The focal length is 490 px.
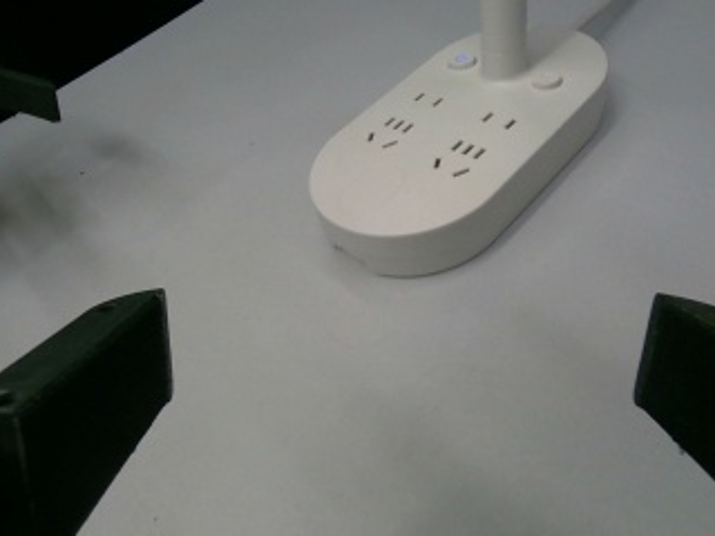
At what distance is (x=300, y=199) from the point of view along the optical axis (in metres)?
0.284

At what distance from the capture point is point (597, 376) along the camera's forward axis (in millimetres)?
179

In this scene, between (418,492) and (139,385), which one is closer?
(139,385)

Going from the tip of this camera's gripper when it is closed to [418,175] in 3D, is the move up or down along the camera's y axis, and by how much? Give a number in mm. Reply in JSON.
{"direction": "up", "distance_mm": 51}

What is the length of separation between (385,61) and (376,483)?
0.952 ft

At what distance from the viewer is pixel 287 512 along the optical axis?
179 millimetres

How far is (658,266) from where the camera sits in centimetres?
19.9

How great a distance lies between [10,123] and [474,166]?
486mm

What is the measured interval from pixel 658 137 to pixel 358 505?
22.3 centimetres

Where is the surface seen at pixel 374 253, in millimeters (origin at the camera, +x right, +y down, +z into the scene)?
(8, -7, 219)

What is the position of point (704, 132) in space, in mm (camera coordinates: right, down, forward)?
(168, -65, 235)

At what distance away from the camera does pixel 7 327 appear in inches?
11.22

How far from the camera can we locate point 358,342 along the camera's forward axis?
0.706 ft

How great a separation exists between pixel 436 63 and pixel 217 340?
0.644 feet

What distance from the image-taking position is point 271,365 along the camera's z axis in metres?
0.220

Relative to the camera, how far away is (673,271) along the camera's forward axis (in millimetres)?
196

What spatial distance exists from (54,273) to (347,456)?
9.21 inches

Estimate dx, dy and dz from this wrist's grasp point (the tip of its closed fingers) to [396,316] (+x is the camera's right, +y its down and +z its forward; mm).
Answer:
(10, 13, 106)

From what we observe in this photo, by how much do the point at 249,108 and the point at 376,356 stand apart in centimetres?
24.0

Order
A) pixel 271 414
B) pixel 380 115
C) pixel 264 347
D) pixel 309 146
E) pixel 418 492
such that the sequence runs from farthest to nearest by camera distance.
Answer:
1. pixel 309 146
2. pixel 380 115
3. pixel 264 347
4. pixel 271 414
5. pixel 418 492

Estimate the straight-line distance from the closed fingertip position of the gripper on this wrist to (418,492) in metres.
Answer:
0.093

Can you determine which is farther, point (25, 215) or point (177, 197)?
point (25, 215)

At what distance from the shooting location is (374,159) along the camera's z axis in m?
0.240

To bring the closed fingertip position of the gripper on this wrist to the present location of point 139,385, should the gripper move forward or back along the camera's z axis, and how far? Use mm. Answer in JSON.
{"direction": "back", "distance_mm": 32}

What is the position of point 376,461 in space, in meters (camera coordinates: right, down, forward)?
(0.007, 0.073, 0.182)

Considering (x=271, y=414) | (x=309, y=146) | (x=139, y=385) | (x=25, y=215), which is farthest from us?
(x=25, y=215)
